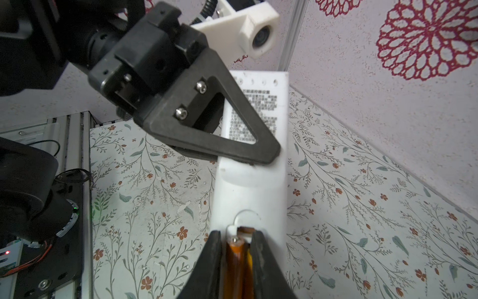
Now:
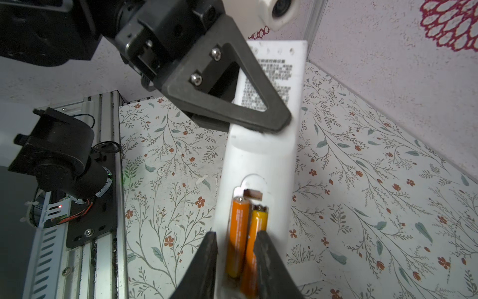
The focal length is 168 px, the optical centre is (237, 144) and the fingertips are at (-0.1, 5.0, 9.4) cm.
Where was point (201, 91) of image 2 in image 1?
[187, 126]
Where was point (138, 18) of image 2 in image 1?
[115, 53]
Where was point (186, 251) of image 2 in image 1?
[167, 293]
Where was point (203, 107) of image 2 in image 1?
[190, 142]
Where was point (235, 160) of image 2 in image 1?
[226, 195]
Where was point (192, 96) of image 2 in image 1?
[177, 131]
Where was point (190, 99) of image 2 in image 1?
[176, 135]
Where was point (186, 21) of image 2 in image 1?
[169, 55]
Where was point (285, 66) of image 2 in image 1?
[270, 97]
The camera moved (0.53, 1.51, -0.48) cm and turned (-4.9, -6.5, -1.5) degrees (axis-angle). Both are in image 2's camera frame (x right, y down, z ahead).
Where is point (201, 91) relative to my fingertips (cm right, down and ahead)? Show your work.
Match in image 1: (187, 126)
Lens distortion: small, but non-square pixels can throw off triangulation
Depth by eye ~ 11.0 cm
Right of the camera ~ -2.4 cm
Down from the camera ~ -3.3 cm
Offset = (right, down, depth) - fingertips = (-2.4, -3.3, 11.0) - (-0.1, 5.0, 9.4) = (-2.3, -8.3, 1.6) cm
Between the fingers? no
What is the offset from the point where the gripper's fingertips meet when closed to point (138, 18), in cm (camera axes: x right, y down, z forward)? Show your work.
Match in image 1: (115, 53)
Lens distortion: small
With the camera's turn undone = (115, 53) rotated by (4.9, 6.5, 1.5) degrees = (139, 38)
Parallax in y = 38 - 18 = 20 px
Pixels from centre = 38 - 144 = -106 px
Depth = (focal length * move down - pixels from centre * move ahead) / parallax = (168 * 1.51 - (-106) * (-0.48)) / 20 = (253.68 - 50.88) / 20 = 202.8 / 20 = 10.1 cm
Right of the camera ~ -5.9 cm
Down from the camera ~ -7.1 cm
Offset = (right, down, depth) - fingertips = (-5.9, -7.1, 10.1) - (-0.1, 5.0, 9.4) = (-5.8, -12.1, 0.7) cm
Between the fingers? no
